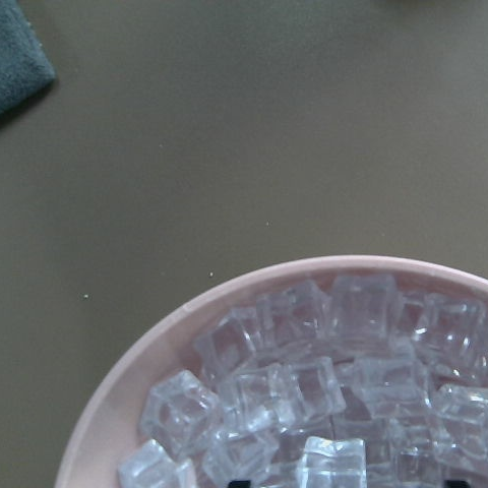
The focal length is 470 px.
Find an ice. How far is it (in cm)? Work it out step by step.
Position in the image: (181, 414)
Edge pixels: (150, 390), (209, 437)
Size in pixels = √((209 − 150)² + (437 − 390)²) = 75 px
True size ≈ 2.8 cm
Distance from the camera = focal length × true size ÷ size in pixels = 470 × 2.8 ÷ 75 = 17.5 cm
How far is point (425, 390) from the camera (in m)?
0.170
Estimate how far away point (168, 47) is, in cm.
24.8
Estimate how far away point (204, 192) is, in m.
0.247
